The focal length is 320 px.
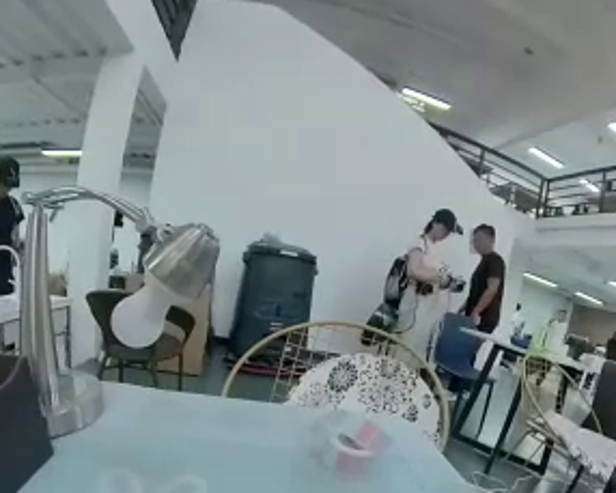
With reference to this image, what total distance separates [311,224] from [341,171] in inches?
24.43

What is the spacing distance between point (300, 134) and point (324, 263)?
4.225ft

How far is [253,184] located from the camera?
10.634 feet

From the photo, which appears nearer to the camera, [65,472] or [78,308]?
[65,472]

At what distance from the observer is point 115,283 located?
3196 mm

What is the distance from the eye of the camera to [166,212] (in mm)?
3103

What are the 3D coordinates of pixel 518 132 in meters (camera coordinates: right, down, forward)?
(3.771, -2.341, 5.750)

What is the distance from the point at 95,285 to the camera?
83.08 inches

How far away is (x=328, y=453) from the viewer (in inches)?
11.38

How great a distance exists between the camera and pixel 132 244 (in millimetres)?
4785

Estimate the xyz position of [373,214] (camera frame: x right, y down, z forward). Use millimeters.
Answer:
(659, -341, 3421)

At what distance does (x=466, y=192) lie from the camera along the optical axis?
141.85 inches

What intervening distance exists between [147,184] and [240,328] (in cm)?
377.5

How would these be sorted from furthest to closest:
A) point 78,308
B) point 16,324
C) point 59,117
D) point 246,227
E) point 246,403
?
point 59,117 → point 246,227 → point 78,308 → point 16,324 → point 246,403

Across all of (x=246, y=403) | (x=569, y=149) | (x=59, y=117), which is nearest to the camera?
(x=246, y=403)

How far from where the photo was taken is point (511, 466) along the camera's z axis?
145.8cm

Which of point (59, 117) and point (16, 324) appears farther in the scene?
point (59, 117)

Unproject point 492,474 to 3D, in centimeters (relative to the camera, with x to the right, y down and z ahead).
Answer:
(106.1, 117.6, 134.8)

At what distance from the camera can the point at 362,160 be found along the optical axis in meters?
3.428

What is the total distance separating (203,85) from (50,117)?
8.066 feet

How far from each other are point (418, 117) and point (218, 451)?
3864mm

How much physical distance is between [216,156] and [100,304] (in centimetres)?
222.7

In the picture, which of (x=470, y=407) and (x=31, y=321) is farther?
(x=470, y=407)
